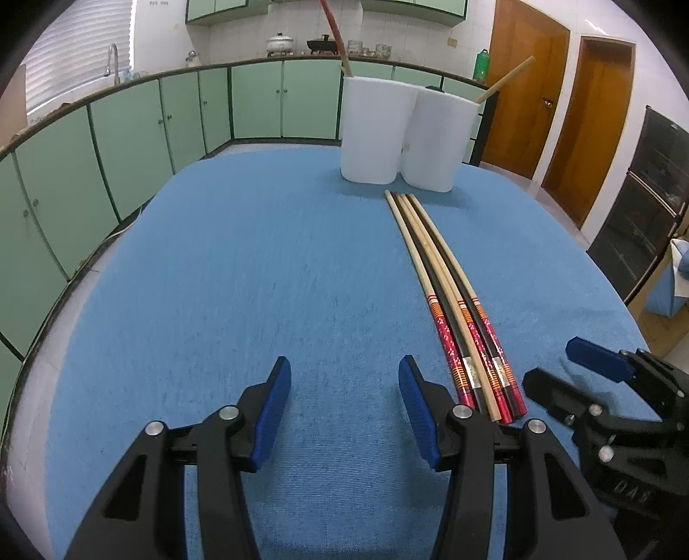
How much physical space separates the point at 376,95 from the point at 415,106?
45 mm

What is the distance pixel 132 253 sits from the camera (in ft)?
0.585

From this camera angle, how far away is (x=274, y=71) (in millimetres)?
1450

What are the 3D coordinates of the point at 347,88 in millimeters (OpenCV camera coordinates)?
(4, -199, 201)

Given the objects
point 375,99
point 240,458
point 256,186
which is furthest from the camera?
point 256,186

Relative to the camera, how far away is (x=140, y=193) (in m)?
1.058

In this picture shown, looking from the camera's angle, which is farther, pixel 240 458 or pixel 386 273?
pixel 386 273

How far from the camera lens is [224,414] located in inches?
2.86

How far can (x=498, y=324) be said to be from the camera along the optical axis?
0.525ft

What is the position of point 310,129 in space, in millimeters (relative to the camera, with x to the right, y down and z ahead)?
(-268, -1313, 1834)

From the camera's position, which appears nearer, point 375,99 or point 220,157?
point 375,99

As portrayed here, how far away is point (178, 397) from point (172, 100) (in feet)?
5.774

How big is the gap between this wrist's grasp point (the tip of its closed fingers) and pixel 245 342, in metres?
0.055

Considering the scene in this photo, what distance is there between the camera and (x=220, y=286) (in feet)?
0.534

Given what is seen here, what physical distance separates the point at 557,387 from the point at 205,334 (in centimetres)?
18.8

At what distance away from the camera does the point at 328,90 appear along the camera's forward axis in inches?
61.68

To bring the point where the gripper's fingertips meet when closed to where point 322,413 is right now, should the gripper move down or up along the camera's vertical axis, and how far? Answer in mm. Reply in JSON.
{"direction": "down", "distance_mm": 23}

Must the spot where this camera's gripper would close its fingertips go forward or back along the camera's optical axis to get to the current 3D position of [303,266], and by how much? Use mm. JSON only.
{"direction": "forward", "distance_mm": 51}

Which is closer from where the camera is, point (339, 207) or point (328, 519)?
point (328, 519)

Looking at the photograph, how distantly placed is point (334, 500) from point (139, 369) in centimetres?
12.6

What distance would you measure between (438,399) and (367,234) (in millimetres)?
154

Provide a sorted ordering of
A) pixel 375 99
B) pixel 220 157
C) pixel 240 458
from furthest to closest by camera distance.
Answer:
pixel 220 157
pixel 375 99
pixel 240 458

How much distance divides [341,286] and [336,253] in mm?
33

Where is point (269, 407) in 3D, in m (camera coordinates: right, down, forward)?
(-0.026, 0.040, 0.084)

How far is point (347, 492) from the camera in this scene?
0.297 feet

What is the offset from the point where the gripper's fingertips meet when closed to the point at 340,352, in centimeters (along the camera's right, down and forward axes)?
(-0.2, -0.3, 0.9)

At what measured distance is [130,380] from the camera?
0.358 ft
